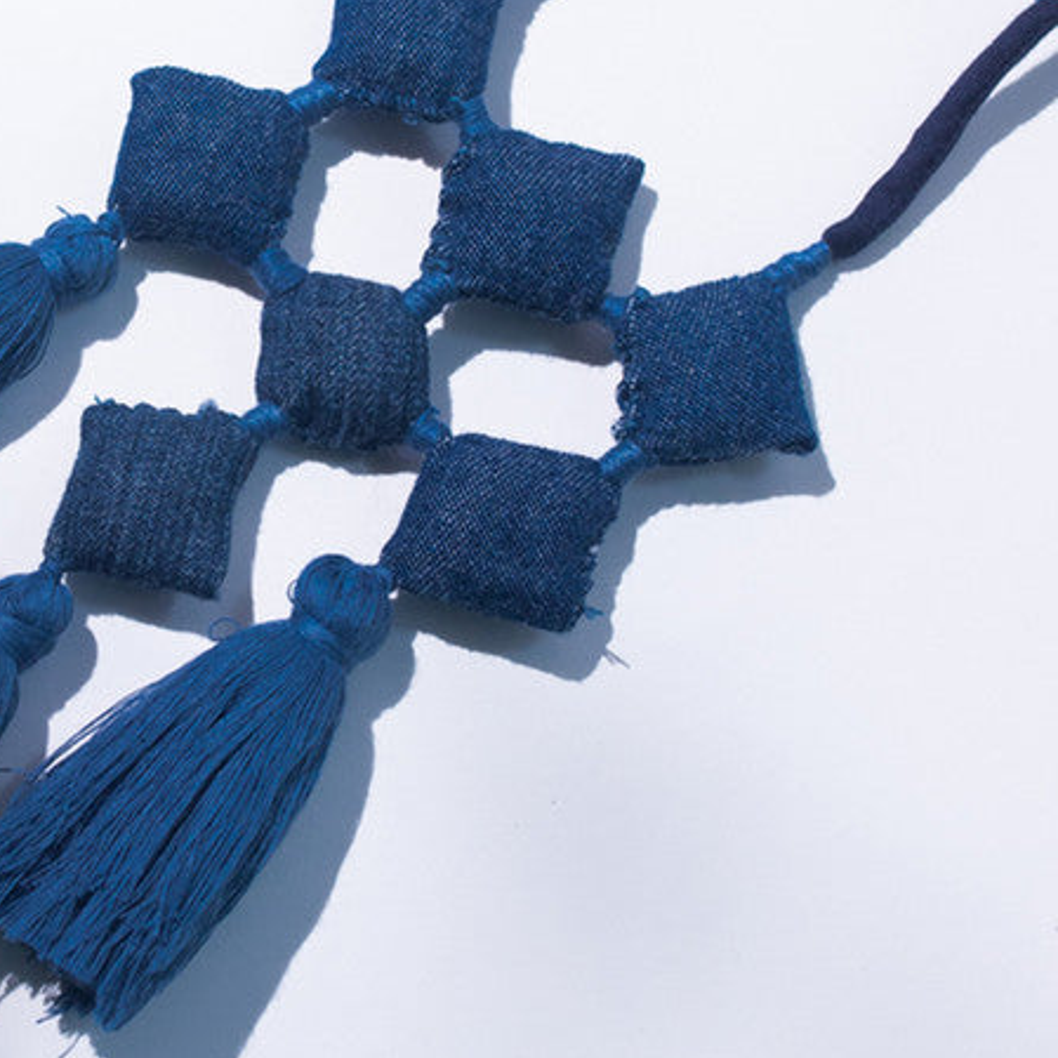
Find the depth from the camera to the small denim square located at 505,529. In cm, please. 43.1
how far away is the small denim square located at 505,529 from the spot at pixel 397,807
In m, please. 0.038
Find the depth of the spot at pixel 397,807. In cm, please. 43.4
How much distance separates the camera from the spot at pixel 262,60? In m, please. 0.467
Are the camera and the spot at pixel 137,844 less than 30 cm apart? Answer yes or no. no
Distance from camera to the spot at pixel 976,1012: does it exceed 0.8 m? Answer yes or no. no
